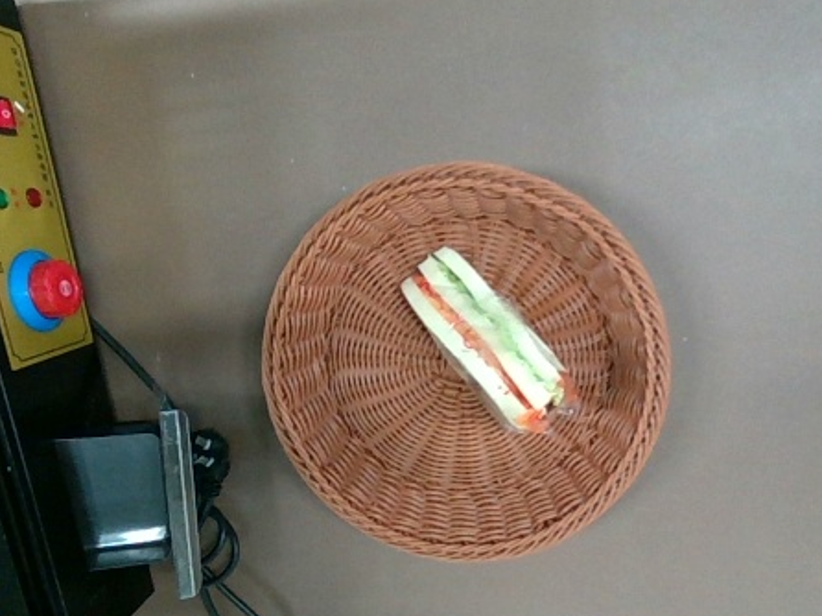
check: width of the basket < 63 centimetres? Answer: yes
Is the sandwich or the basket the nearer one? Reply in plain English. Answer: Pretty sure it's the sandwich.
